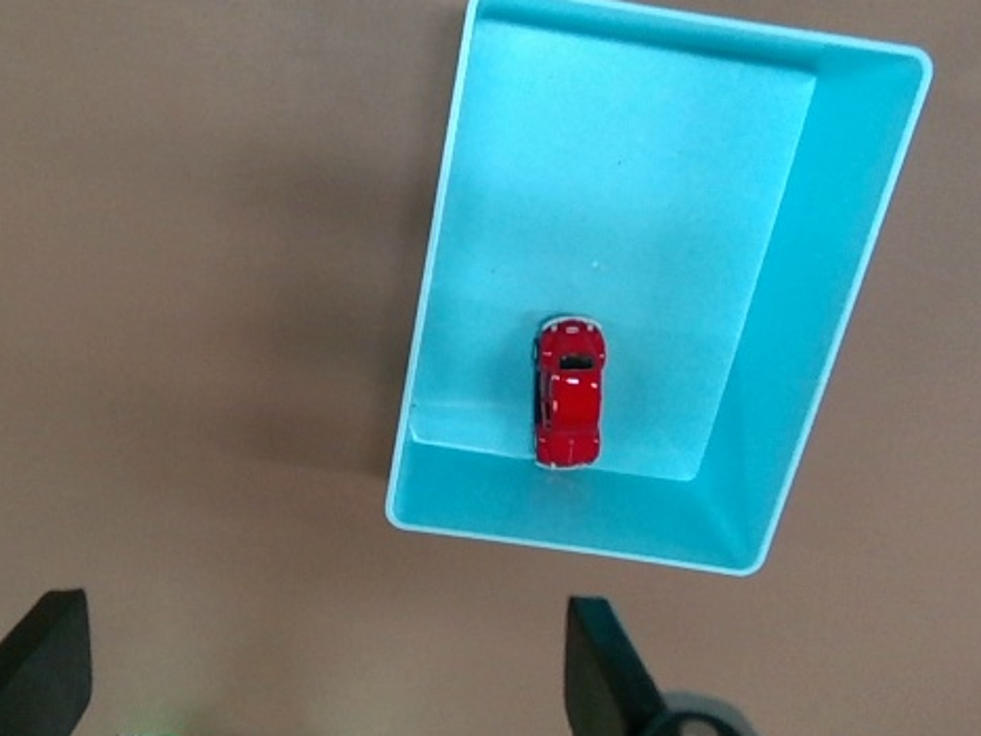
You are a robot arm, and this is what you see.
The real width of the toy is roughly 1.7 inches.
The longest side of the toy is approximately 4.1 inches.
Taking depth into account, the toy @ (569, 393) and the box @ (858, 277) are 7.3 inches apart.
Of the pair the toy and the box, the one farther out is the toy.
